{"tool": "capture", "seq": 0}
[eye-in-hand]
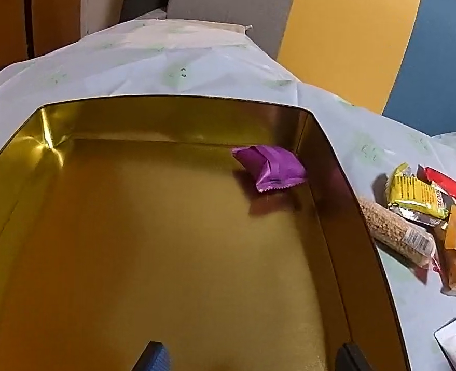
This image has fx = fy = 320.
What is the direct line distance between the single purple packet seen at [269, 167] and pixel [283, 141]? 2.5 inches.
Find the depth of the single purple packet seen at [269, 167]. 9.9 inches.
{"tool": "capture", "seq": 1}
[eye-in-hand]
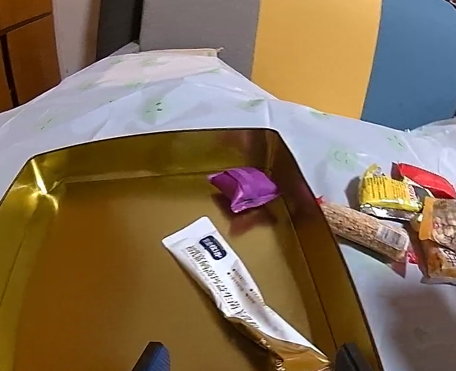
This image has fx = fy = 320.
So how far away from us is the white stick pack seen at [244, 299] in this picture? 7.8 inches.
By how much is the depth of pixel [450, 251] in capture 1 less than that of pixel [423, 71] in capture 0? 24.0 inches.
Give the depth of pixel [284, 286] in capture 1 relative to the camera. 8.8 inches.
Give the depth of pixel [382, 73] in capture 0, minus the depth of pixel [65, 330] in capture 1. 27.1 inches.
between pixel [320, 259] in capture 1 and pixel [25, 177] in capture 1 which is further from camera Pixel [25, 177] in capture 1.
